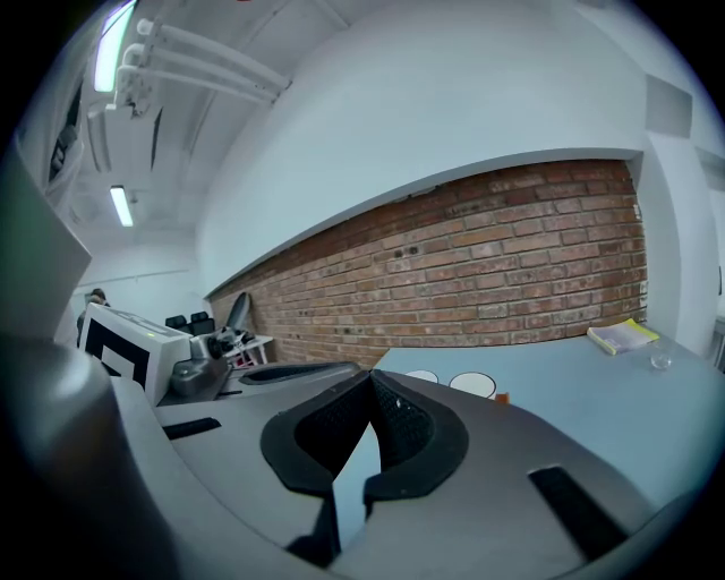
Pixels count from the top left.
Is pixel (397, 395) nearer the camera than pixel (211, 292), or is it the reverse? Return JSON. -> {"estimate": "pixel (397, 395)"}
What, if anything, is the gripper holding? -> The gripper does not appear to be holding anything.
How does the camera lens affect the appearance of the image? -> The wide-angle lens gives the image a strongly curved, fisheye appearance with dark corners.
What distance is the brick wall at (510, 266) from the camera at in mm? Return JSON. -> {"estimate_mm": 517}
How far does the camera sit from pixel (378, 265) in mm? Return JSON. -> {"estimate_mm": 788}
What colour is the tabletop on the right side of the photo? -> Light blue
